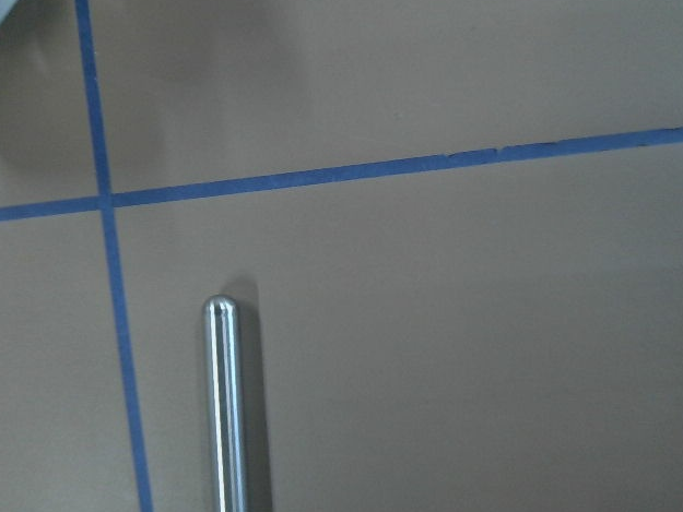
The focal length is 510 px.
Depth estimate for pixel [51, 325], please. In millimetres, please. Roughly 359 mm.
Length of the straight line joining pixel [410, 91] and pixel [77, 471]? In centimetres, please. Roughly 35.2 cm.
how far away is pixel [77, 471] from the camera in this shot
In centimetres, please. Roughly 36.3 cm.
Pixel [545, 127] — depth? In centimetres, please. Roughly 32.1 cm.
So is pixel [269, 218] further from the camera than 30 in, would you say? No.
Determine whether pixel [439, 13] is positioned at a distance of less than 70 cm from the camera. Yes.
